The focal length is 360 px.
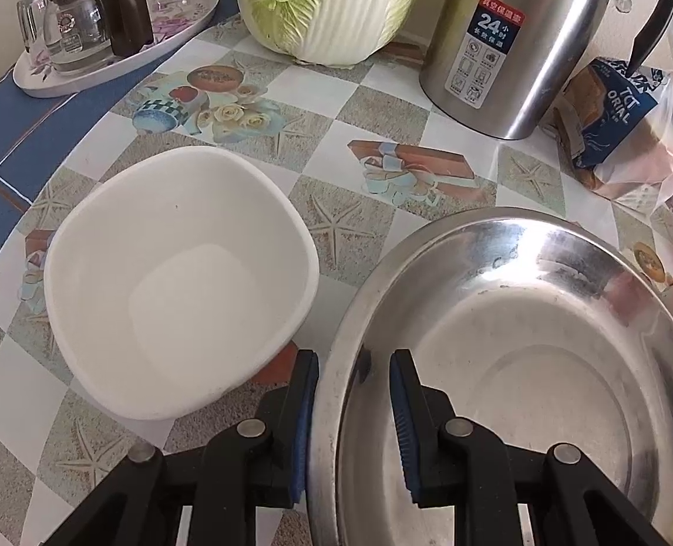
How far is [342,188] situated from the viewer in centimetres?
22.7

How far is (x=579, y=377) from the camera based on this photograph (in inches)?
6.25

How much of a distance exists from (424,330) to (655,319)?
15.4cm

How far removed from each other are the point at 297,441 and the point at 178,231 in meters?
0.142

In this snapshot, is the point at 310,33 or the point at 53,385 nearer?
the point at 53,385

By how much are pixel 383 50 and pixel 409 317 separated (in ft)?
0.994

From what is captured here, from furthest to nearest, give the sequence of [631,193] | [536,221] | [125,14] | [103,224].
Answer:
[631,193] > [125,14] > [536,221] > [103,224]

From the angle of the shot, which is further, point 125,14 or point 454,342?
point 125,14

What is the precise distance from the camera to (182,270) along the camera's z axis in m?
0.188

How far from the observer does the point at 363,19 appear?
8.69 inches

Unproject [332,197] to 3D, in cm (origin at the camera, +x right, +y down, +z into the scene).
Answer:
(-0.3, -4.7, 22.3)

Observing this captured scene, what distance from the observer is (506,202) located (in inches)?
9.50

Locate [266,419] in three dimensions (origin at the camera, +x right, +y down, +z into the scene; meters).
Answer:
(-0.018, 0.038, 0.087)

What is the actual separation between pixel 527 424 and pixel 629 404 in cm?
8.2

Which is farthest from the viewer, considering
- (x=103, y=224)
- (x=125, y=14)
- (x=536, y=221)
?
(x=125, y=14)

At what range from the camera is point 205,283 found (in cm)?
18.7

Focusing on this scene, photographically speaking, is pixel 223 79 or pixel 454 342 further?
pixel 223 79

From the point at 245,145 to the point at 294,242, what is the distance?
13.1 cm

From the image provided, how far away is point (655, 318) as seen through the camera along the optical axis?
153 mm

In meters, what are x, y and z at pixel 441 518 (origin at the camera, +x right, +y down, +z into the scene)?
(0.042, 0.103, 0.120)

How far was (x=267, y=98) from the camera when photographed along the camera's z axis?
25.9 centimetres

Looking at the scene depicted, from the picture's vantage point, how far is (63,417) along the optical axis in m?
0.142

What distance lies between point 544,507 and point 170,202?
19.0cm
